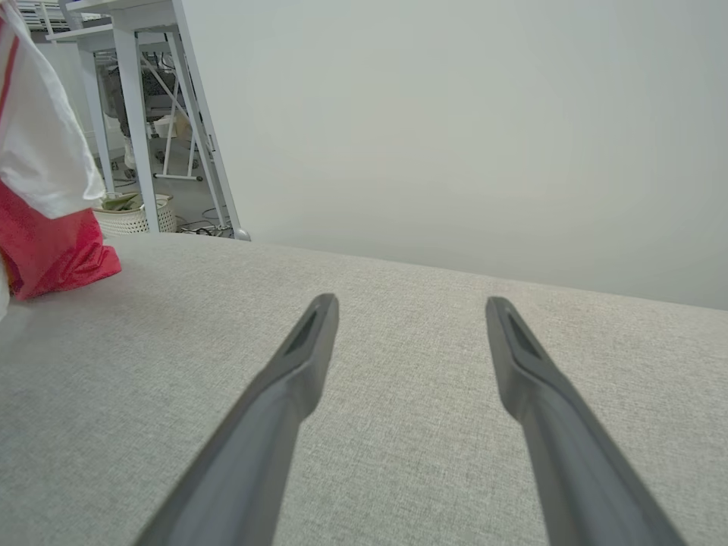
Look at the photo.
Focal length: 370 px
Taking depth into account, the spot at pixel 503,245 and the spot at pixel 136,72 are 43.8 inches apart.
The difference in camera distance, the spot at pixel 136,72 minus the spot at pixel 503,245, is 19.2 inches.
In camera coordinates, the spot at pixel 682,93 has a depth of 15.0 inches.
Of the spot at pixel 633,422 and the spot at pixel 403,54, the lower depth value goes to the spot at pixel 633,422.
The spot at pixel 403,54 and the spot at pixel 633,422 sit about 20.6 inches from each other.
From where the picture was taken, the spot at pixel 492,89 is about 19.1 inches away.
The direct distance between the spot at pixel 366,316 and the spot at pixel 492,89 works out to 14.4 inches.
